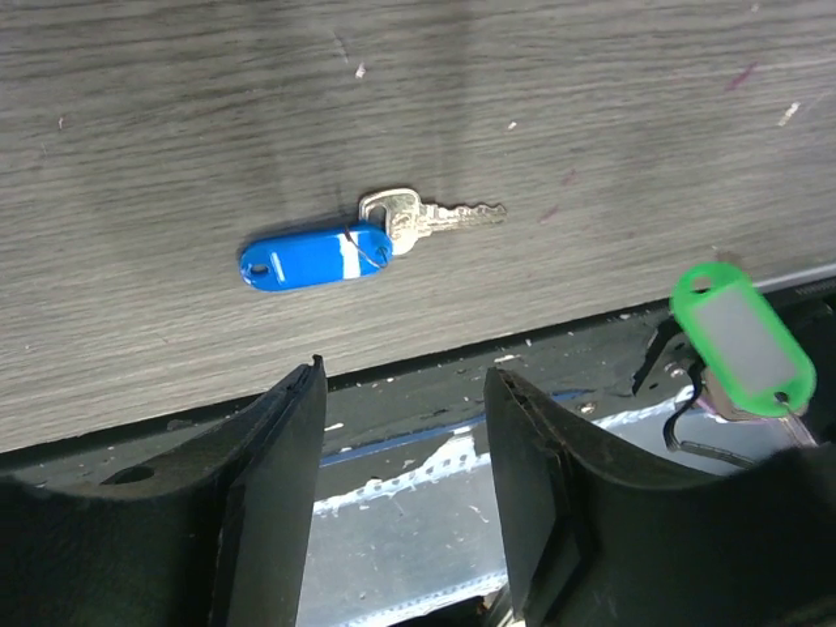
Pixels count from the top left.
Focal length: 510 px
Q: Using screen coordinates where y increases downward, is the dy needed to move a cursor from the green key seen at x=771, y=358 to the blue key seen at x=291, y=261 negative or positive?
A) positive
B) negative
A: B
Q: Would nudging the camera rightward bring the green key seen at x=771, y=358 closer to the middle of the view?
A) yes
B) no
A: A
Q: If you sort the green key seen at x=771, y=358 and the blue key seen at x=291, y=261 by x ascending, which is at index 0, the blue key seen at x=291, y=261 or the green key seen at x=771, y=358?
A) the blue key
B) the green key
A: A
